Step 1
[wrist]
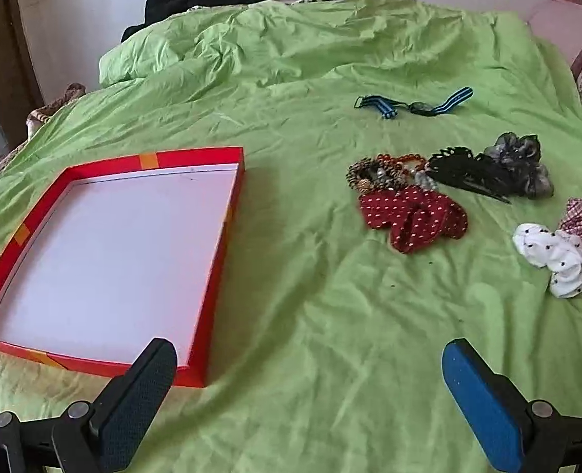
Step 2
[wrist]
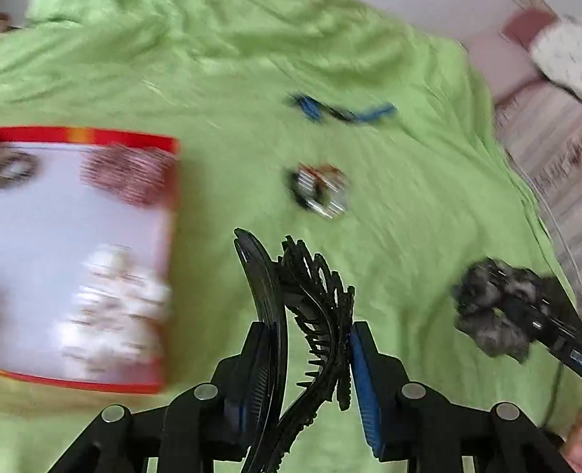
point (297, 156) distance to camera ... 0.420 metres
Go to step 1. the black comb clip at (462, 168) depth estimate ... 0.315 metres
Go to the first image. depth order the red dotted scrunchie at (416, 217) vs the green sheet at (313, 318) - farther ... the red dotted scrunchie
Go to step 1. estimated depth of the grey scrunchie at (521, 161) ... 0.283 metres
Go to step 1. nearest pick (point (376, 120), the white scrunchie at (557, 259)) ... the white scrunchie at (557, 259)
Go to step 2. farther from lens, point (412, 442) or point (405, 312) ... point (405, 312)
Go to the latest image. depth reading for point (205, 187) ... 0.334 metres
